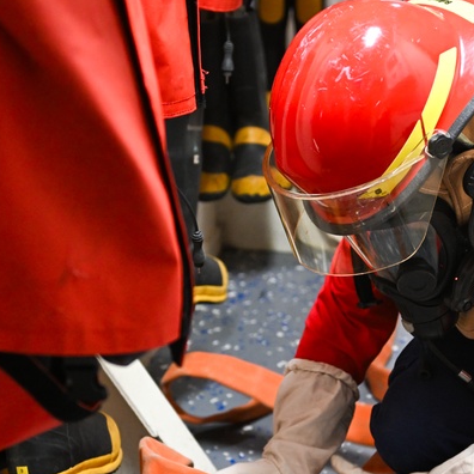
The z-distance from the camera to the black rubber boot at (x=248, y=107) is 11.0ft.
